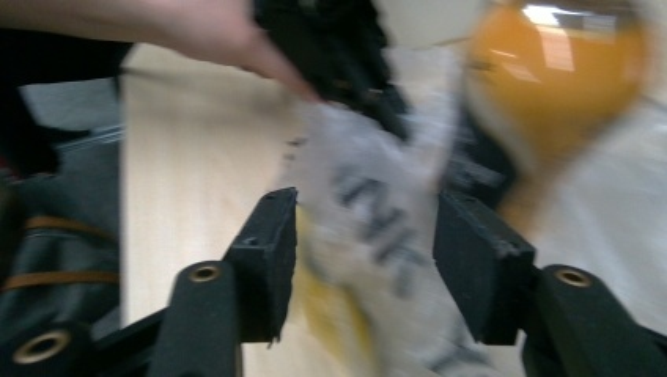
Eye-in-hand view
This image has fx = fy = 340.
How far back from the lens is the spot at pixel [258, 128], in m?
Approximately 0.282 meters.
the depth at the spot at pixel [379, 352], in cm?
17.4 centimeters or so.
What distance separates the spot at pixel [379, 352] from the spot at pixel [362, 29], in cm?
Straight line: 18.7 centimeters.
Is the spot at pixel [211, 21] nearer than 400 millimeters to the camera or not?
yes
